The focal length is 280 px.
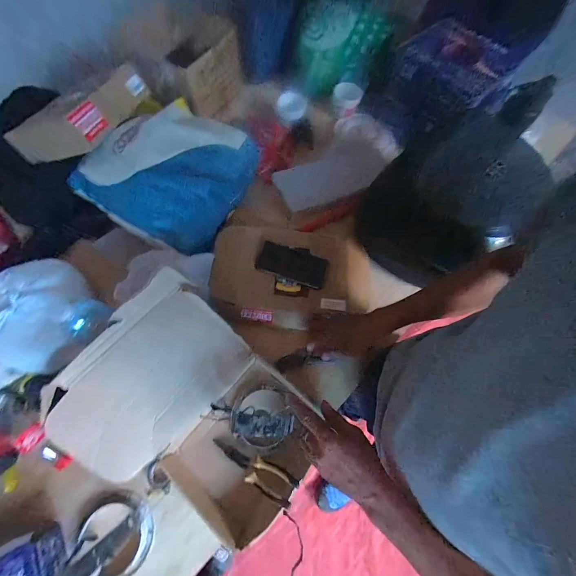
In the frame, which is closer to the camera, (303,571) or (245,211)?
(245,211)

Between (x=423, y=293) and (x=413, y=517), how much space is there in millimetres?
339

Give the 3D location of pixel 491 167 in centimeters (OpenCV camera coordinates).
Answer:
(41.9, -24.9, 57.1)

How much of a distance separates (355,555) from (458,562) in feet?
3.994

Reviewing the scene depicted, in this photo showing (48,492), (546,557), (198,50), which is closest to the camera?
(546,557)

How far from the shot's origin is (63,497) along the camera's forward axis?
0.561 meters

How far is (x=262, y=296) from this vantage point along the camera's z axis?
635 mm

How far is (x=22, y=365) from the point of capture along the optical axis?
580mm

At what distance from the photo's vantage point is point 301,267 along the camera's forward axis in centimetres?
65.7

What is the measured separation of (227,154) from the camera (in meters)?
0.674

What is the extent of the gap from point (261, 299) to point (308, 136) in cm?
74.7

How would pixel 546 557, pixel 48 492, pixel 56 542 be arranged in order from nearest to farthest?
pixel 546 557 → pixel 56 542 → pixel 48 492

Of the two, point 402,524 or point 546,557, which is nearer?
point 546,557

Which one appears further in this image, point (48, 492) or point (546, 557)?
point (48, 492)

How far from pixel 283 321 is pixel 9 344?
21.90 inches

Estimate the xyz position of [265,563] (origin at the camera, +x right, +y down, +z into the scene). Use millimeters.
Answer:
(-93, 1130, 1138)

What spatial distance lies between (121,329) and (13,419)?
333mm

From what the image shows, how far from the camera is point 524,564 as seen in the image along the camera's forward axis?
245mm

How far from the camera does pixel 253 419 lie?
1.451ft

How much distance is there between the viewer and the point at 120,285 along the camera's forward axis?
617mm

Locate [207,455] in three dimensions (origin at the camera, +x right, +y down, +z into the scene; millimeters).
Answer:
(-173, 358, 593)

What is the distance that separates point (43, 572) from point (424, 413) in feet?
2.182

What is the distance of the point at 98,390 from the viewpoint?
1.640ft
